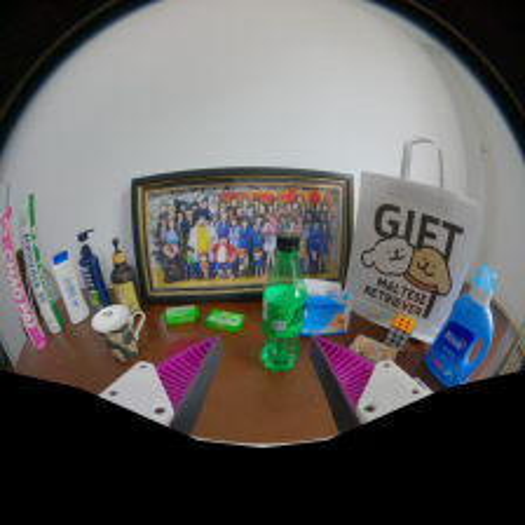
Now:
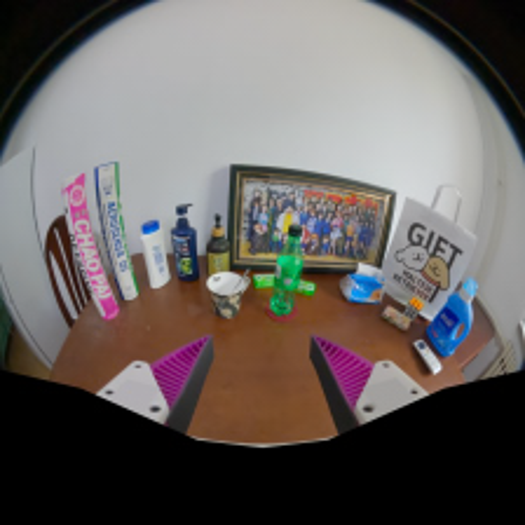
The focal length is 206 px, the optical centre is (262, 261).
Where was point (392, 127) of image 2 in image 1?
[336, 101]
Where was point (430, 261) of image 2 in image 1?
[415, 256]
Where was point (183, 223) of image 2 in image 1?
[87, 251]
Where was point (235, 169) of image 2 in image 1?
[137, 184]
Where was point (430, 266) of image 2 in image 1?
[417, 264]
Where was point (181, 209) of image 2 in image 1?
[82, 236]
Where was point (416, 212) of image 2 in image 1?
[380, 189]
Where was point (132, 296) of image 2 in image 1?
[57, 329]
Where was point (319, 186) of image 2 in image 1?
[241, 184]
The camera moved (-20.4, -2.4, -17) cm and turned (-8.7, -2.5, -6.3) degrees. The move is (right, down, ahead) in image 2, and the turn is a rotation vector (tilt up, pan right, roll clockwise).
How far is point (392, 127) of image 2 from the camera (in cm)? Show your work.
In image 1: (336, 101)
Lens distortion: too large to triangulate
Depth by eye ≈ 56.1 cm
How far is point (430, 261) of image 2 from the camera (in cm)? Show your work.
In image 1: (415, 256)
Lens distortion: too large to triangulate
Depth by eye ≈ 50.3 cm
